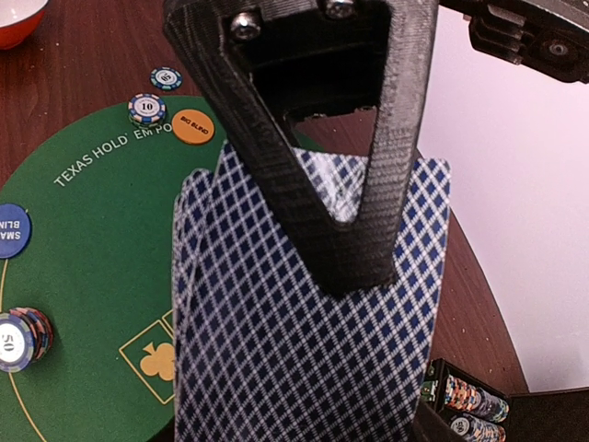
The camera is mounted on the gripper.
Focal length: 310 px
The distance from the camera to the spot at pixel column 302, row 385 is 5.7 centimetres.
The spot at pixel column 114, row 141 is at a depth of 26.6 centimetres.
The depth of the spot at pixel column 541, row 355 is 46.5 centimetres.
